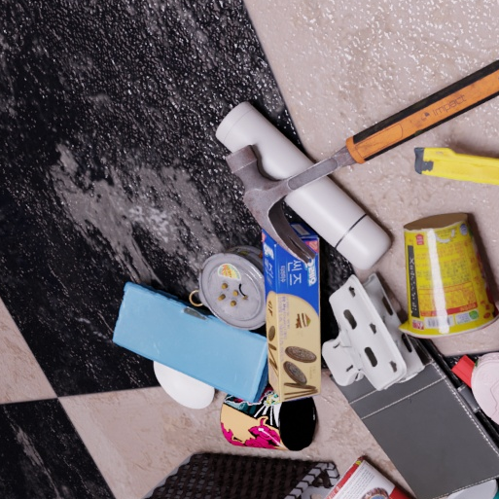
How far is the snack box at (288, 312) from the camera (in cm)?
105.2
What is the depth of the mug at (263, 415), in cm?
119.3
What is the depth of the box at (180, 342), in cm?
117.4
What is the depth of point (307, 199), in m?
0.952
